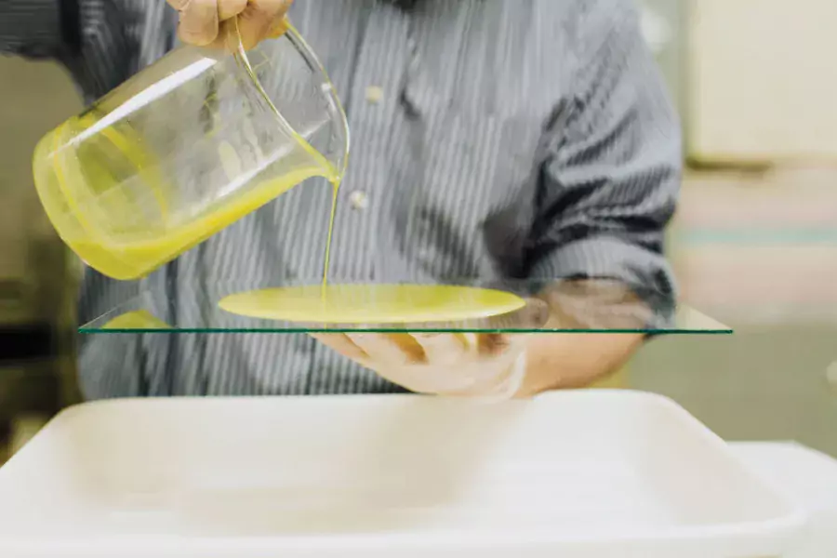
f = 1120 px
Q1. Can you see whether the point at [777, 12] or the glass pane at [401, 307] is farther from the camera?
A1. the point at [777, 12]

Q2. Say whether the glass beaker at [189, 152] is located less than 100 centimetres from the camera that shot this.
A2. yes

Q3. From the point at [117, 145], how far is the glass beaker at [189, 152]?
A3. approximately 3.8 centimetres

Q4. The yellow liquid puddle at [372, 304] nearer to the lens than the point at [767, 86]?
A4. yes

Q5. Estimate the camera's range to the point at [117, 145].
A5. approximately 60.9 centimetres

